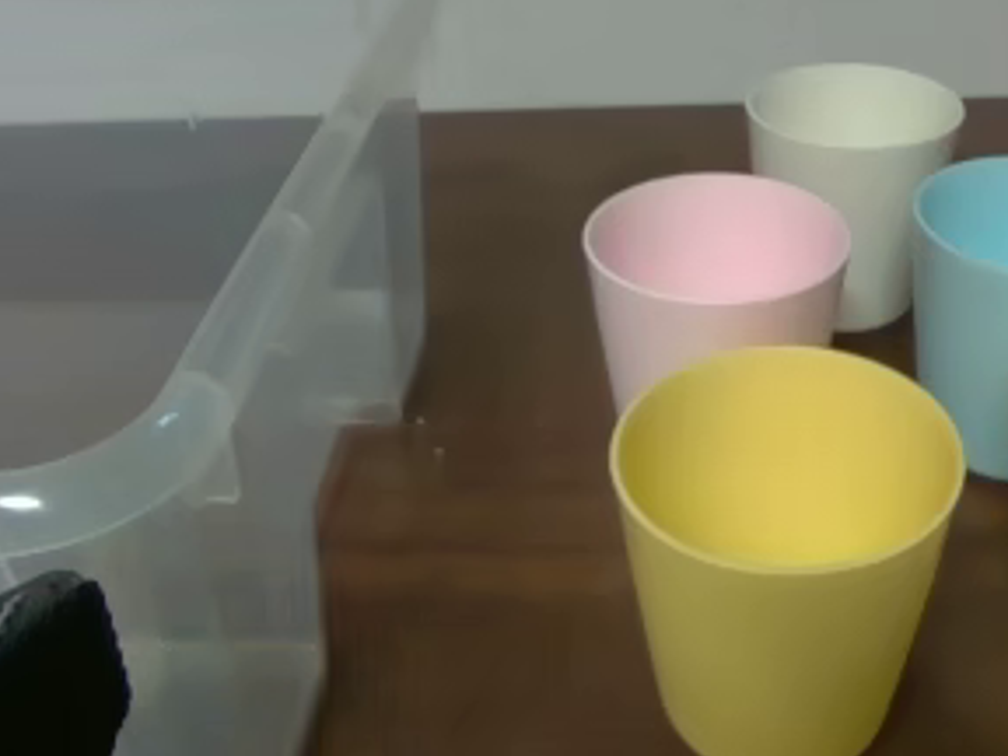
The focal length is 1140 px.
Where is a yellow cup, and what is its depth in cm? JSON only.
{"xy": [782, 453], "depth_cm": 28.3}
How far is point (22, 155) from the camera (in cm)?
40.0
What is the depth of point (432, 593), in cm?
32.2
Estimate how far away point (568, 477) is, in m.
0.363
